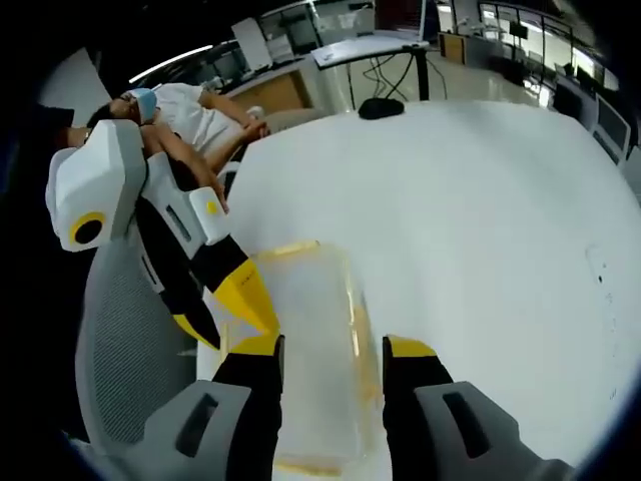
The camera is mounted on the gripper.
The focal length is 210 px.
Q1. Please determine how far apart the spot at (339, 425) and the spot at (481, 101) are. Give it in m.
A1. 0.701 m

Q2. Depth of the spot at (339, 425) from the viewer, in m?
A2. 0.143 m

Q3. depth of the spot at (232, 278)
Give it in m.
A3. 0.104 m

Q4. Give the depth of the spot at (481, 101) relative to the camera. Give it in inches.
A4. 13.9 in

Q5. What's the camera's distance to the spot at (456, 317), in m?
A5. 0.167 m

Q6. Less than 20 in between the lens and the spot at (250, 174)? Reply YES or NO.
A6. YES

